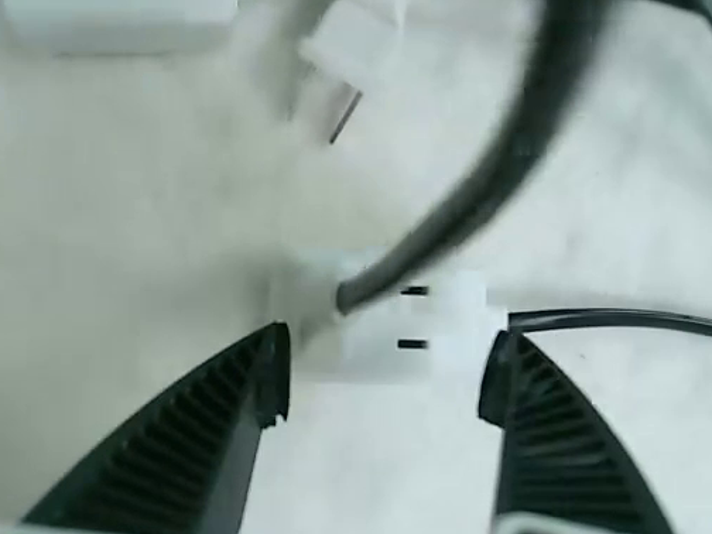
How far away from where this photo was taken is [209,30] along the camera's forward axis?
14.1cm

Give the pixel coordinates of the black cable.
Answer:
(533, 115)

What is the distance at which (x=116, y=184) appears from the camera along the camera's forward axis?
151mm

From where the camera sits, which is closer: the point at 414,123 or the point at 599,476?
the point at 599,476

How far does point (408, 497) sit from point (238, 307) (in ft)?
0.212

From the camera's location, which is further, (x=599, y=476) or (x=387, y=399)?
(x=387, y=399)

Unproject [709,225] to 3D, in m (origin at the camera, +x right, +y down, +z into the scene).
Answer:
(0.095, -0.011, 0.175)

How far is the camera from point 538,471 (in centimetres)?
9.0

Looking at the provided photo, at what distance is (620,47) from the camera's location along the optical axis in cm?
17.1

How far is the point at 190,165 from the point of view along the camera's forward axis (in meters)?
0.153

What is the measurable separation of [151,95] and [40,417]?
8.1 cm

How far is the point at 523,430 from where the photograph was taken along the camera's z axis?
9.9 centimetres

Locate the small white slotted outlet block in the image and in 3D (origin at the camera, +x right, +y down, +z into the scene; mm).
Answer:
(421, 332), at (15, 15, 144)

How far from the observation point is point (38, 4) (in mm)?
128

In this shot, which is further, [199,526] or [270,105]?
[270,105]

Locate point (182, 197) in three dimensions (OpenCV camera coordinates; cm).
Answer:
(-4.2, -1.7, 15.3)

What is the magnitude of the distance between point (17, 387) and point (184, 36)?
90 mm

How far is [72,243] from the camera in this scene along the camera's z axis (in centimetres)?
14.9
